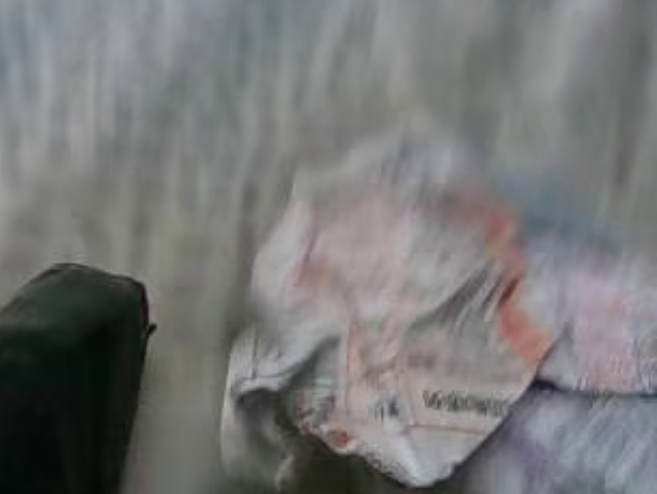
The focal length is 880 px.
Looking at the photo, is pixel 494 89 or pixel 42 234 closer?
pixel 42 234

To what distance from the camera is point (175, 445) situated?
9.7 centimetres

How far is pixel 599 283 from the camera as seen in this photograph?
0.109m

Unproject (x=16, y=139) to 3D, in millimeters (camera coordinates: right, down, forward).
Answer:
(-36, -12, 102)

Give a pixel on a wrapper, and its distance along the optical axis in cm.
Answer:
[487, 406], 9.5 cm

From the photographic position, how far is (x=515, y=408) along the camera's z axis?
0.097 metres

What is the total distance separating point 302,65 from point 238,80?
1.1cm

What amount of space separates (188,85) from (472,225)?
4.1 cm

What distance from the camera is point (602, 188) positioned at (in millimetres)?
142

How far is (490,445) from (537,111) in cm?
6.7

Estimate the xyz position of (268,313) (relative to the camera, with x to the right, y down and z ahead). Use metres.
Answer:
(-0.007, 0.008, 0.102)

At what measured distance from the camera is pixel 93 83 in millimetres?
109

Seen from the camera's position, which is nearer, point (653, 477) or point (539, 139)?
point (653, 477)

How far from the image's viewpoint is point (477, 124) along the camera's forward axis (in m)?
0.135

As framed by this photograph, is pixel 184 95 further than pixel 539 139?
No

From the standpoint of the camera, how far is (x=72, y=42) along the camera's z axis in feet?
0.362

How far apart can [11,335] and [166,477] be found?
0.029 meters

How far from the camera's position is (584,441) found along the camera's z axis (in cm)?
9.6
